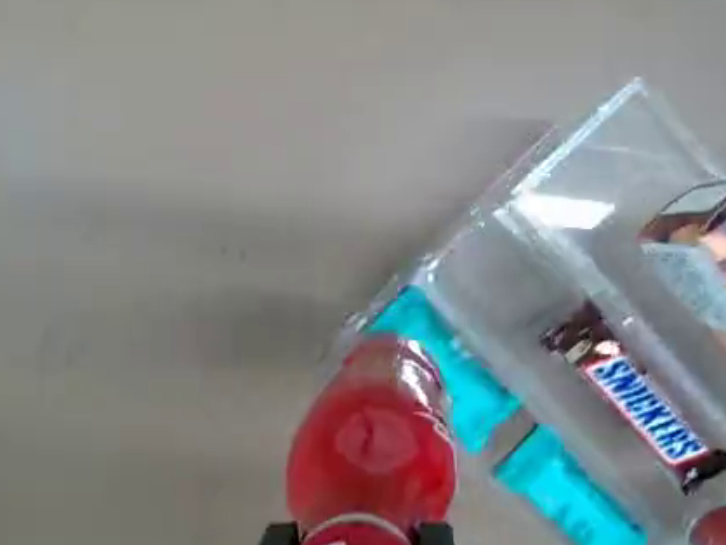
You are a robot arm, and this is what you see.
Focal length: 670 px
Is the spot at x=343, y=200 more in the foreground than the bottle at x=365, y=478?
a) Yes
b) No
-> b)
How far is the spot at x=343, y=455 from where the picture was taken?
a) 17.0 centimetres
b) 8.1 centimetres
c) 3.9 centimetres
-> a)
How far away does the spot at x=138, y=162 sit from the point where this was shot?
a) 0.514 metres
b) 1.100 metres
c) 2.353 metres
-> a)
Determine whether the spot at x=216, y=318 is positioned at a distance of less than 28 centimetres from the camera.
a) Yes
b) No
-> b)
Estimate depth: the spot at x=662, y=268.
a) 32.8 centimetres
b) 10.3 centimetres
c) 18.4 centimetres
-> a)
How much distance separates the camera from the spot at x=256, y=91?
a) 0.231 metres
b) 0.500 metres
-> b)
